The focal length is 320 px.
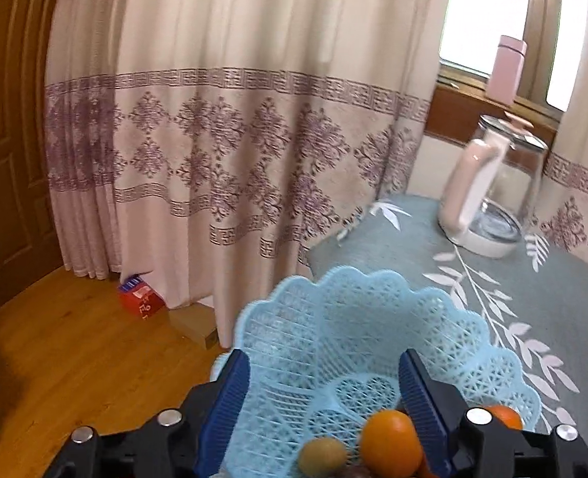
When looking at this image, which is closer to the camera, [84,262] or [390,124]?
[390,124]

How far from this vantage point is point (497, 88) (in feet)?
1.644

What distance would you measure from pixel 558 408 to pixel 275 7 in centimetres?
82.8

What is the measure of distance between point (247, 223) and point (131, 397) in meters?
0.686

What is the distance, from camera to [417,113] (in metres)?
0.568

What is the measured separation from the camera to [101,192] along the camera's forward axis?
1123 millimetres

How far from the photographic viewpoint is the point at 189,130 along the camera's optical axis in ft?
2.737

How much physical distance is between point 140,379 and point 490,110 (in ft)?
4.083

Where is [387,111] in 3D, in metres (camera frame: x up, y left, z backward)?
(0.251, -0.174, -0.556)

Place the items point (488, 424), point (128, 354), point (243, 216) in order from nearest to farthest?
point (488, 424)
point (243, 216)
point (128, 354)

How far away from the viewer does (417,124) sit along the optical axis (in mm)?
579

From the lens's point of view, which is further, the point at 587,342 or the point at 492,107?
the point at 492,107

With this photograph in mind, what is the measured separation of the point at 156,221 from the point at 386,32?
36.15 inches

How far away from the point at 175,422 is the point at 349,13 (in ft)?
2.217

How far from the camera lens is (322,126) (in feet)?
2.086

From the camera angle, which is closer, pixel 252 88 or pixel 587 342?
pixel 587 342

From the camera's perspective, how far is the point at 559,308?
306 millimetres

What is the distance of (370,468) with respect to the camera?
0.136 m

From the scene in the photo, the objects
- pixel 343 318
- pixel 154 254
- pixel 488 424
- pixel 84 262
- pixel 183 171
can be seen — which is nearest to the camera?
pixel 488 424

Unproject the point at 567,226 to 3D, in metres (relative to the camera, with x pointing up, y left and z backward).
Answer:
(0.047, -0.564, -0.473)

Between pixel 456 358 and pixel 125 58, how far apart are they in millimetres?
1118

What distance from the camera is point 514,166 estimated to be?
356 millimetres

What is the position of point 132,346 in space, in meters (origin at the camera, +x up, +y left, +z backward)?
(-0.380, 0.613, -1.020)
